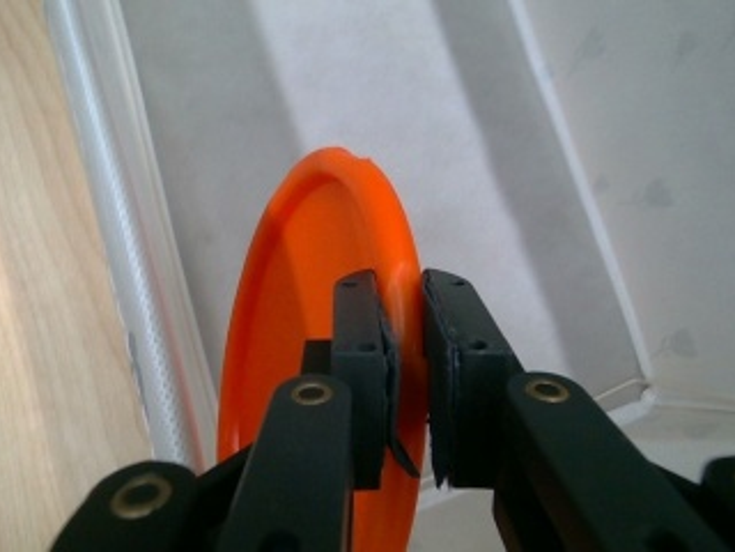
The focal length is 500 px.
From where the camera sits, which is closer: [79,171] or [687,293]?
[79,171]

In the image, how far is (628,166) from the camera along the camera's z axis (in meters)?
0.313

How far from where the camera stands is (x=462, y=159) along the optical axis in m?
0.330

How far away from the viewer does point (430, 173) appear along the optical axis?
12.74 inches

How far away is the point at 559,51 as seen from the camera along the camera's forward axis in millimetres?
338

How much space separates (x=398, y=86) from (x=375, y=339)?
281mm

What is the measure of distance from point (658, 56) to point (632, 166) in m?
0.063

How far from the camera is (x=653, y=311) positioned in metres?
0.320

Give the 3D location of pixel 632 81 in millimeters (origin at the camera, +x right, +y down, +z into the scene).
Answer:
(156, -114, 295)

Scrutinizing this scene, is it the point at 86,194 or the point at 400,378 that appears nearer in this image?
the point at 400,378

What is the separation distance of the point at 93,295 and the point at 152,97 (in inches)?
4.73

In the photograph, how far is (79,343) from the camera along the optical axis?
0.853 feet

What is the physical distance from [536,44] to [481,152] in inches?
3.70

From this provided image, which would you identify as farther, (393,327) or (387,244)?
(387,244)

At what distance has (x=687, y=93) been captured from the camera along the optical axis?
26.7cm

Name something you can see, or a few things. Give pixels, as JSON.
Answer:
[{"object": "orange plate", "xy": [315, 320]}]

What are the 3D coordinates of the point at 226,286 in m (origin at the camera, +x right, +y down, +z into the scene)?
(-0.081, 0.006, 0.284)

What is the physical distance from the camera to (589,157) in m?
0.338
